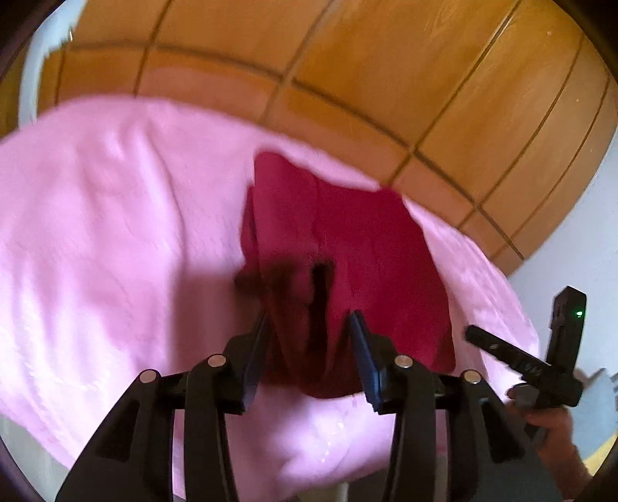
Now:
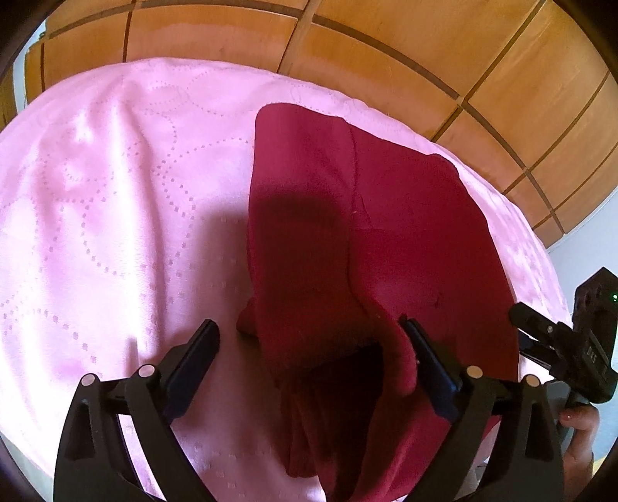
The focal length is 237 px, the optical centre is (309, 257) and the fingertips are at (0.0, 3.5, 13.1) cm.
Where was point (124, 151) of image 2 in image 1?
[152, 168]
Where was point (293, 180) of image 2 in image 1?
[278, 209]
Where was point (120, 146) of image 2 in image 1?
[148, 164]
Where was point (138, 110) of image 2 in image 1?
[156, 142]
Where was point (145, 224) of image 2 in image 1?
[171, 216]
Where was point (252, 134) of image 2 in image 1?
[242, 173]
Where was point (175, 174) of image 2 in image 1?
[187, 191]
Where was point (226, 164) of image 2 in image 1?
[223, 191]
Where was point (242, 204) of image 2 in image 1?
[236, 215]
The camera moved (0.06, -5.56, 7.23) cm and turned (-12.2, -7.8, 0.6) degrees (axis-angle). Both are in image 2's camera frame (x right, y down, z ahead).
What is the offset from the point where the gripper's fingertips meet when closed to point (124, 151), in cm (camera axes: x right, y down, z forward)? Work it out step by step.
Same point in image 1: (152, 168)
Lens distortion: too large to triangulate
Depth ~ 12.8 cm
Right of the camera ~ -14.4 cm
Down from the camera ~ -8.3 cm
Offset = (right, down, depth) - fingertips = (-14.4, -8.3, 12.8) - (0.0, 3.5, 13.1) = (-14.4, -11.8, -0.3) cm
Between the fingers? no
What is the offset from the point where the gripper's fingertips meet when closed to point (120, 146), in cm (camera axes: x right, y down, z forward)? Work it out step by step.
Same point in image 1: (148, 164)
Lens distortion: too large to triangulate
Depth ~ 13.0 cm
Right of the camera ~ -15.3 cm
Down from the camera ~ -9.1 cm
Offset = (right, down, depth) - fingertips = (-15.3, -9.1, 13.0) - (0.0, 3.5, 13.1) = (-15.3, -12.6, -0.1) cm
Between the fingers? no
